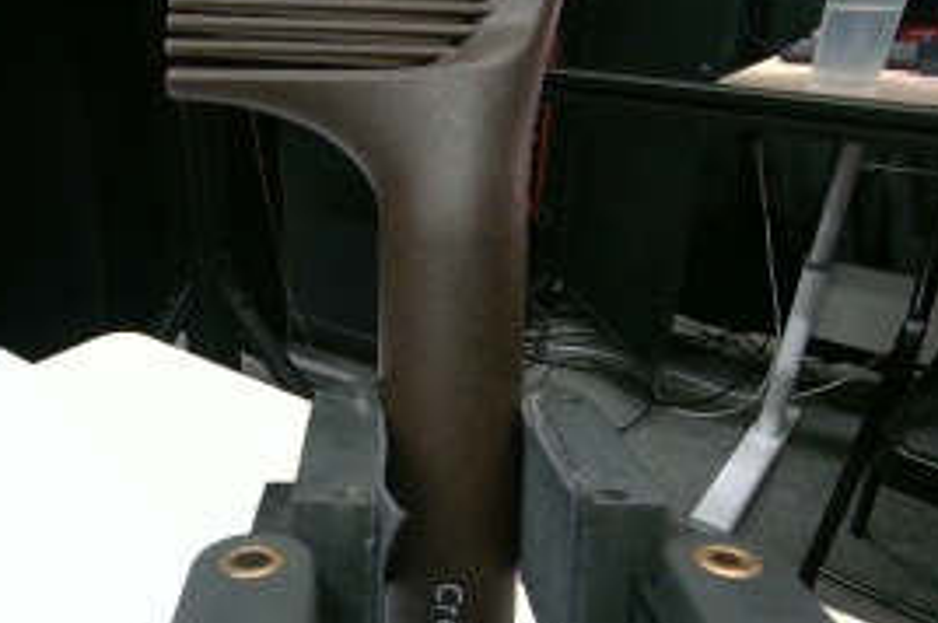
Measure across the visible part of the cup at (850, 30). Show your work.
Physical span: about 7.5 cm
Endpoints: (823, 25), (891, 40)
Apparent span = sqrt((891 - 823)^2 + (40 - 25)^2) = 70 px
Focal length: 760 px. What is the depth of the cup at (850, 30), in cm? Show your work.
Distance = focal length * physical span / apparent span = 760 * 7.5 / 70 = 81.4 cm
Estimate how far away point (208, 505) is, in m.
0.36
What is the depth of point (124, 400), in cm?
48.3
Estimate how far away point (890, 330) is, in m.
1.27
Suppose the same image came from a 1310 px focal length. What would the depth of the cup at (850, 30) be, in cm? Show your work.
Distance = focal length * physical span / apparent span = 1310 * 7.5 / 70 = 140.4 cm
